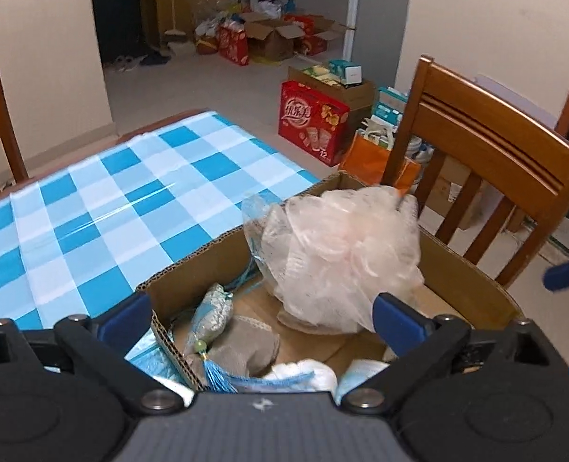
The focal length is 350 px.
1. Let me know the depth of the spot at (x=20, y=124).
1.45 metres.
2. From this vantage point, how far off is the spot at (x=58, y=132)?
1.65 metres.
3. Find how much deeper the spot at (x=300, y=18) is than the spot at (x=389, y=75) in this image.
1.16 metres.
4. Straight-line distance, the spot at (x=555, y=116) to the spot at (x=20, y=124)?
2.61 metres.
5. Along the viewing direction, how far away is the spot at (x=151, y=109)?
2.12 metres.
